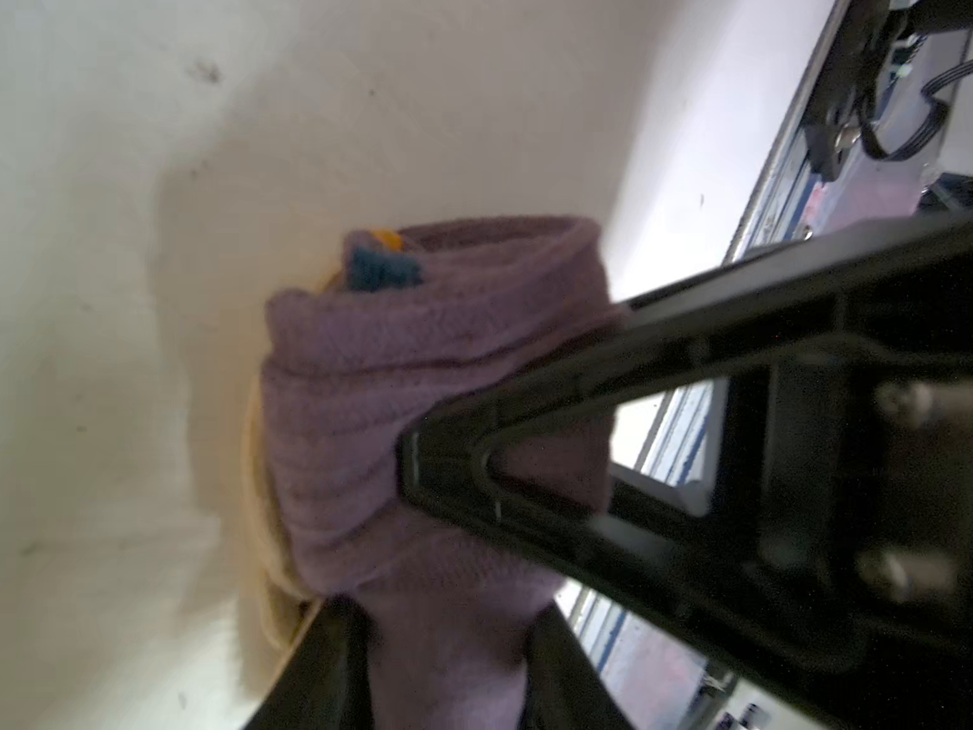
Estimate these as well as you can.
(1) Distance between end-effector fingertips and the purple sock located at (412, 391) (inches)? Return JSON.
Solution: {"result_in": 2.0}
